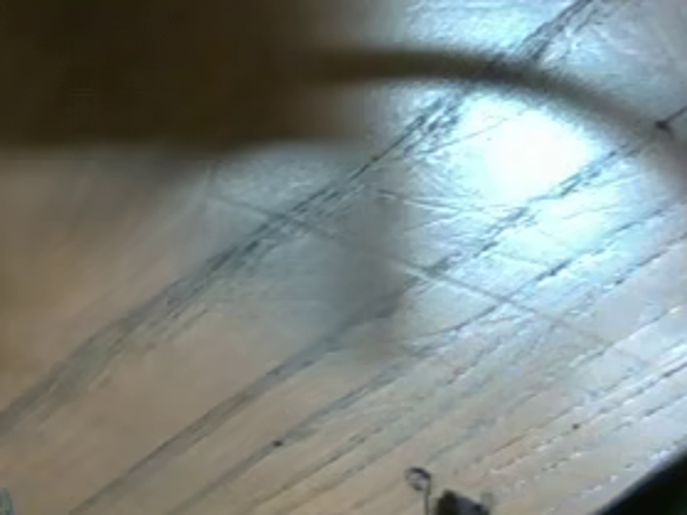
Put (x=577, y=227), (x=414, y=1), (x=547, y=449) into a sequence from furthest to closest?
(x=547, y=449), (x=577, y=227), (x=414, y=1)

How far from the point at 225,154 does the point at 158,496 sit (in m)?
0.065

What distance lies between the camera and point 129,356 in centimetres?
10.6

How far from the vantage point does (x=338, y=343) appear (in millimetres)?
109

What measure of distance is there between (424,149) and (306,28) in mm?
20

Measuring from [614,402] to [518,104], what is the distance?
0.053m

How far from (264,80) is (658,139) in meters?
0.044

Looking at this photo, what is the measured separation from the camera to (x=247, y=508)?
0.426 ft

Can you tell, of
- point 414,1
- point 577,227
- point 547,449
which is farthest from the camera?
point 547,449

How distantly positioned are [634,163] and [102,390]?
0.073m

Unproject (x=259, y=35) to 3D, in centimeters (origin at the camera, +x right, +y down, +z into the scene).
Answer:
(-0.9, -2.2, 8.1)

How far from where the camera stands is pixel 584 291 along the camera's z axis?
0.355ft

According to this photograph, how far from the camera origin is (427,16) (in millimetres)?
83

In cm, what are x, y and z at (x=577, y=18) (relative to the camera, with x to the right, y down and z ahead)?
(2.3, -2.4, 8.5)

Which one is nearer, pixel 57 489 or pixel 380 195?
pixel 380 195

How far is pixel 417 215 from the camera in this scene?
98 millimetres

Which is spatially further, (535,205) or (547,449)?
(547,449)

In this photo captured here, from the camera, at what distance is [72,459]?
0.118 meters

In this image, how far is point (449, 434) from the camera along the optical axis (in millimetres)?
123

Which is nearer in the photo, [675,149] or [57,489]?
[675,149]

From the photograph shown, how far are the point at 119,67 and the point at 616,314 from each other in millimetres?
71

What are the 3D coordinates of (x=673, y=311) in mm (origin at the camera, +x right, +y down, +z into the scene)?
(42, 7, 112)

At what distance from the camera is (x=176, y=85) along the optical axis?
8.3cm
